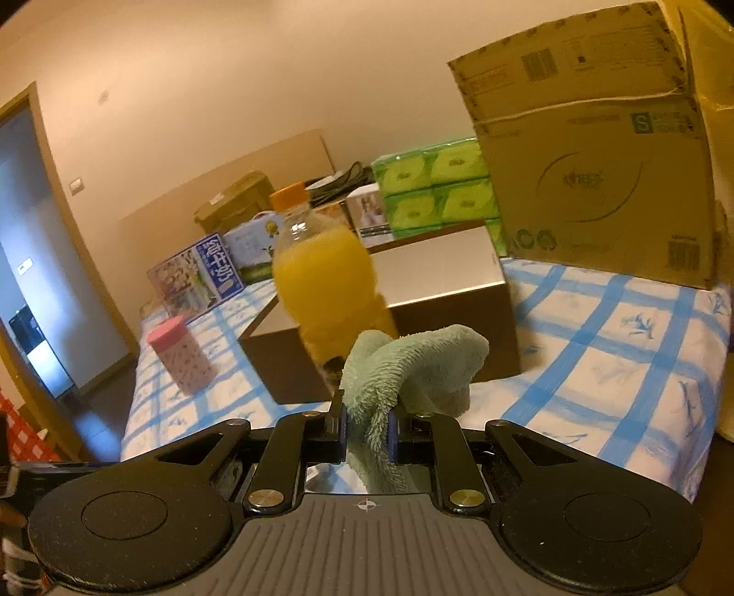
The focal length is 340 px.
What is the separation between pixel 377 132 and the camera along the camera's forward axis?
1.533m

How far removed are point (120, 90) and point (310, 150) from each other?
1.295 metres

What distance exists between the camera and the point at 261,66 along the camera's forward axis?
1.651 metres

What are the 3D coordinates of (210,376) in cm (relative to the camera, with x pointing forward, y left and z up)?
(62.5, 30.9, -11.7)

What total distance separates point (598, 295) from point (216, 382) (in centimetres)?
67.9

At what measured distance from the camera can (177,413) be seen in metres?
0.554

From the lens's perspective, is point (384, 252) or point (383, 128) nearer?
point (384, 252)

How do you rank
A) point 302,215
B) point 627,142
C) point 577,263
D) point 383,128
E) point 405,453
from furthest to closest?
point 383,128 → point 577,263 → point 627,142 → point 302,215 → point 405,453

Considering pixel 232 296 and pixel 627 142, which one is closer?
pixel 627 142

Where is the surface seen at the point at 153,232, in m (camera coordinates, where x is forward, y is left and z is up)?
(1.557, 1.144, 0.459)

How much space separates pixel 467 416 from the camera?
34.7 cm

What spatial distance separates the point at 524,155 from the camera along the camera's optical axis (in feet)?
1.579

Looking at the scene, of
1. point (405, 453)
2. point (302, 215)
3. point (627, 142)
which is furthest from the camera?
point (627, 142)

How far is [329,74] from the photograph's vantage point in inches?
60.01

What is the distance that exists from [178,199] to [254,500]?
6.381 feet

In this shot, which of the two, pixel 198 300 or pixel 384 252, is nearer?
pixel 384 252

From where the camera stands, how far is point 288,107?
71.27 inches

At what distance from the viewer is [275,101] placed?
69.36 inches

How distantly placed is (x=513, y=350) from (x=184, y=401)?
581mm

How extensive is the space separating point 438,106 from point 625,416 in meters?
1.308

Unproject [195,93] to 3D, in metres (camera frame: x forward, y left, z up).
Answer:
(1.511, 0.998, 1.309)

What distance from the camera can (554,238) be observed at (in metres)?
0.527

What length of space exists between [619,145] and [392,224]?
536 mm
